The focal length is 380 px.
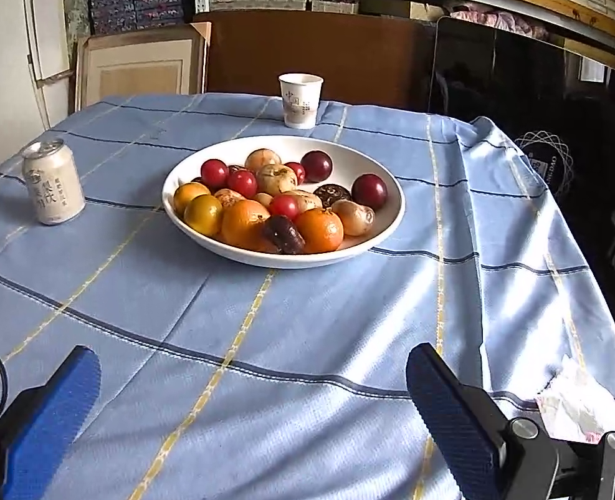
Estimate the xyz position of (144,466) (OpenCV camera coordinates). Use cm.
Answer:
(-9.4, 13.2, 19.0)

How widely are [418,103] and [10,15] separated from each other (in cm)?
165.7

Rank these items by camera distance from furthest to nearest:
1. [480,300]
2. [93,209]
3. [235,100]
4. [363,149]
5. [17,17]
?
[17,17] → [235,100] → [363,149] → [93,209] → [480,300]

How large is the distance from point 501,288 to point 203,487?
0.307 meters

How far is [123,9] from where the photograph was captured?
1343 mm

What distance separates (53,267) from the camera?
32.4cm

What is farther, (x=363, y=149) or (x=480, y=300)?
(x=363, y=149)

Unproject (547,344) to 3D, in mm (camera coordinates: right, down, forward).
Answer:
(213, 82, 282)

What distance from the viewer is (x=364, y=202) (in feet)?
1.326

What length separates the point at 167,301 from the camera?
0.308m

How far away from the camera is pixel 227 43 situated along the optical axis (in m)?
1.327

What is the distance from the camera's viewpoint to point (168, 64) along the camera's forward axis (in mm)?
1332

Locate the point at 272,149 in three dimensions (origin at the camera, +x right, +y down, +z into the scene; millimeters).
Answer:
(-45, -133, 500)

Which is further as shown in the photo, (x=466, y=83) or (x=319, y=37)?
(x=319, y=37)

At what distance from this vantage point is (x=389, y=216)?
38.6cm

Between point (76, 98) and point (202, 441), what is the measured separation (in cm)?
173.3

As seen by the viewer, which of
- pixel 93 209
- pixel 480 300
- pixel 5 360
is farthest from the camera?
pixel 93 209

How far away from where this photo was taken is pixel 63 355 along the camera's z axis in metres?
0.247

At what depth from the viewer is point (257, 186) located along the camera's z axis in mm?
397

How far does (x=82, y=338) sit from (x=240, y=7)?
4.743 ft

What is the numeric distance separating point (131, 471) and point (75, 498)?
41 millimetres

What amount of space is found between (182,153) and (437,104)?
40.31 inches

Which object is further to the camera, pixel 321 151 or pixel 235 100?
pixel 235 100
